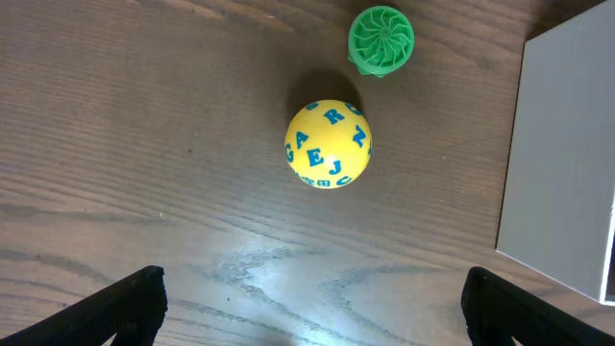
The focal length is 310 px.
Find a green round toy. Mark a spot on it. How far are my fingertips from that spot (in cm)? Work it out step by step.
Where the fingertips would meet: pixel (306, 283), depth ≈ 9.5 cm
Green round toy: pixel (381, 37), depth ≈ 24.2 cm
Forward = object depth − fingertip depth = 24.2 − 9.5 = 14.7 cm
Right of the fingertips ≈ 5.6 cm
Down from the fingertips ≈ -14.0 cm
Distance = √(forward² + right² + down²) = √(14.7² + 5.6² + (-14.0)²) = 21.1 cm
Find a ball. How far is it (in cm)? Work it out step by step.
Location: (328, 143)
Edges: (328, 100), (328, 187)
Span in pixels = 187 − 100 = 87 px
True span ≈ 6.1 cm
Distance from the camera = focal length × true span ÷ span in pixels = 310 × 6.1 ÷ 87 = 21.7 cm
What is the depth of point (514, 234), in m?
0.26
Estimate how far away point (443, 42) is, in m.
0.27
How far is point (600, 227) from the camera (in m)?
0.18
